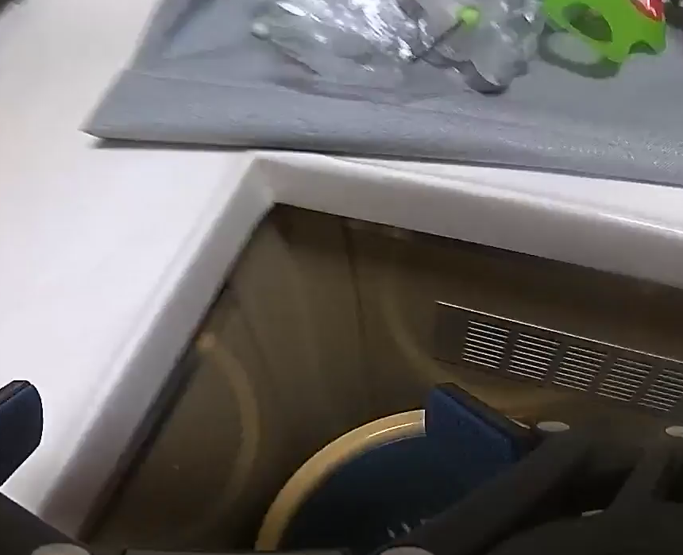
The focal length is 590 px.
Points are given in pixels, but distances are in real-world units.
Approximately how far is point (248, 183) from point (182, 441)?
0.508ft

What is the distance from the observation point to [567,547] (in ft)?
0.209

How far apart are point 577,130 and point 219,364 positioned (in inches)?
9.61

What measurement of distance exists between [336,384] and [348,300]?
0.545ft

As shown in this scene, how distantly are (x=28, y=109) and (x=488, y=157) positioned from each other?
1.099 ft

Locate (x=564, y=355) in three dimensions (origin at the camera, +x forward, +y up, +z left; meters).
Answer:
(0.405, -0.056, -0.162)

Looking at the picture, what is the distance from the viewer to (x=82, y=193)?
1.061 ft

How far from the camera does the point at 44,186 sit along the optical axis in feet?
1.093

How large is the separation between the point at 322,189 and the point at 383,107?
5.7cm

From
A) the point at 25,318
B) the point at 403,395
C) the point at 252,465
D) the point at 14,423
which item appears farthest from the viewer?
the point at 403,395

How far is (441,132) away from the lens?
0.941ft

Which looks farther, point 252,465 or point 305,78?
point 252,465

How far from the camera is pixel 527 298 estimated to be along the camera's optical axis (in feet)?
1.209

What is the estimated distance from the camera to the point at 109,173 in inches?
13.00

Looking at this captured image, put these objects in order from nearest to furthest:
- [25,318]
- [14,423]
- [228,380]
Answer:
[14,423] → [25,318] → [228,380]

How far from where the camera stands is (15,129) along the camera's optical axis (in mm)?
380

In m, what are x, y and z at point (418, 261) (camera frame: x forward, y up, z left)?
(0.382, 0.010, -0.050)

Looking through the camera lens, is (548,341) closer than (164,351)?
No

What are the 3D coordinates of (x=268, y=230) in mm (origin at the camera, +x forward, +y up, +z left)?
(375, 30, 47)

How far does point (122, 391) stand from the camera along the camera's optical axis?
25.1 cm

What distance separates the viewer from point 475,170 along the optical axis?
0.293 m

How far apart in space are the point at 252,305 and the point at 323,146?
12.5 cm
